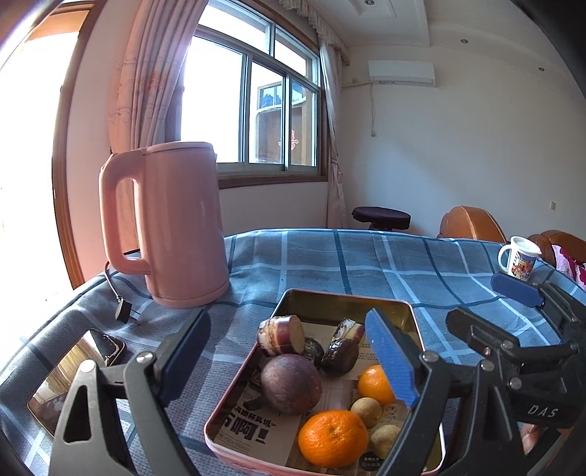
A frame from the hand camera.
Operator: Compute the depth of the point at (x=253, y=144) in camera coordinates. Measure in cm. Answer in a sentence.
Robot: The distance between the lens and the point at (x=253, y=144) is 149.0cm.
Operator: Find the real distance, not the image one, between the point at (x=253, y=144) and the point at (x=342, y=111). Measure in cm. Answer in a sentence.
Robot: Measured point to point, the point at (x=253, y=144) and the point at (x=342, y=111) are 153.0cm apart.
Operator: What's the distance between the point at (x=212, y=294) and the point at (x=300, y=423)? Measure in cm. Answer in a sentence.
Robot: Measured in 3D, the distance from the point at (x=212, y=294) to the point at (x=300, y=423) is 22.3cm.
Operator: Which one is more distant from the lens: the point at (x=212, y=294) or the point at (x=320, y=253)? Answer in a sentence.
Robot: As for the point at (x=212, y=294) and the point at (x=320, y=253), the farther away is the point at (x=320, y=253).
